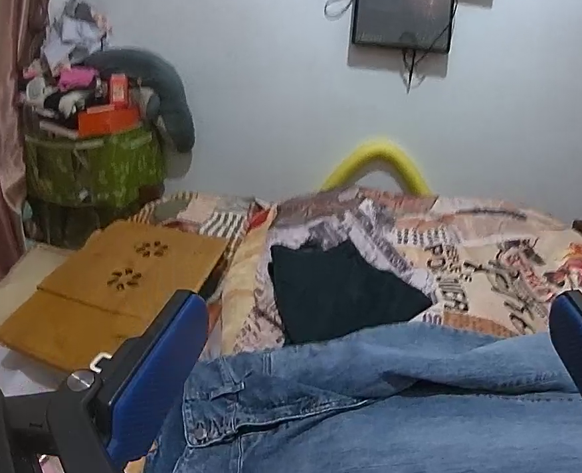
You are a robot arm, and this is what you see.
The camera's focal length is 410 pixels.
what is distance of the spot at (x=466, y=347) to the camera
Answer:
about 0.53 meters
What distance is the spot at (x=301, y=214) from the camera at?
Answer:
about 0.98 meters
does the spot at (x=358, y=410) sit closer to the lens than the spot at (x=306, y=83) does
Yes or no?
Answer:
yes
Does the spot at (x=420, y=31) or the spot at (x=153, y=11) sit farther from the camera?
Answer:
the spot at (x=153, y=11)
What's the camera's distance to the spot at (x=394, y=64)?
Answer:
about 1.53 meters
